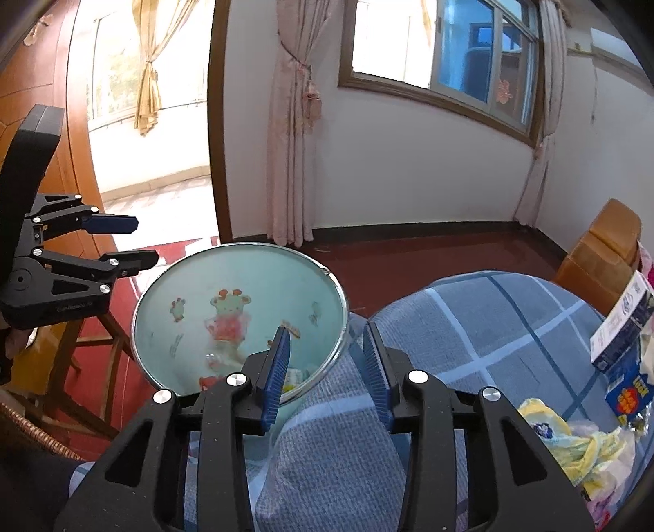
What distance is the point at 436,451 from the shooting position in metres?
0.044

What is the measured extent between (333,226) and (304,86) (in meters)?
0.768

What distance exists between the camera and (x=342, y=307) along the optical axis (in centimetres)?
24.1

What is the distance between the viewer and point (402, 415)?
0.209 feet

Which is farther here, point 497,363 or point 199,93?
point 199,93

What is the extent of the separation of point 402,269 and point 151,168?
8.766ft

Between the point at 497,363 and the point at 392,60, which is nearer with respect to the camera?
the point at 497,363

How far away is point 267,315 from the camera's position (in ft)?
1.229

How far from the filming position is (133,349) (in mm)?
168

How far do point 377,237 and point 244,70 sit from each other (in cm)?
117.0

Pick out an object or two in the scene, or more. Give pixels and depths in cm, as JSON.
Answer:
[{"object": "blue checked table", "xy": [469, 327], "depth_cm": 21.3}]

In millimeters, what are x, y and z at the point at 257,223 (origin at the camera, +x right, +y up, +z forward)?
(-327, 221, 1206)

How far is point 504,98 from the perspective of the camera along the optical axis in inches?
46.57

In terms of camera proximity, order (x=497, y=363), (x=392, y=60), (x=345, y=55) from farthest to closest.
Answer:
(x=392, y=60) → (x=345, y=55) → (x=497, y=363)

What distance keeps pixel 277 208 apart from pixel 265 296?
0.786m

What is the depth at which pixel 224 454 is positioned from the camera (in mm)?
45

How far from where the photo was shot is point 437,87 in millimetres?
1059

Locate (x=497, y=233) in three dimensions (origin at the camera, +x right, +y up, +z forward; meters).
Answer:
(1.577, 0.312, 1.880)
